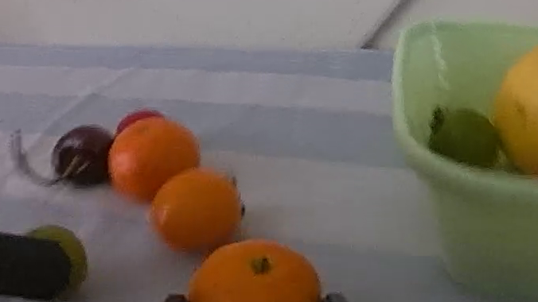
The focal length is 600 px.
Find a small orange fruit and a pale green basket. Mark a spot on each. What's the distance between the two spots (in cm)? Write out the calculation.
Small orange fruit: pixel (196, 212), depth ≈ 20.4 cm
Pale green basket: pixel (519, 237), depth ≈ 15.6 cm
Difference in the image plane ≈ 9.5 cm
Depth difference = 20.4 − 15.6 = 4.8 cm
Distance = √(difference in the image plane² + depth difference²) = √(9.5² + 4.8²) = 10.6 cm
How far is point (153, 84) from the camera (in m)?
0.378
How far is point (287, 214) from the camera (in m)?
0.234
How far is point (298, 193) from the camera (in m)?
0.246
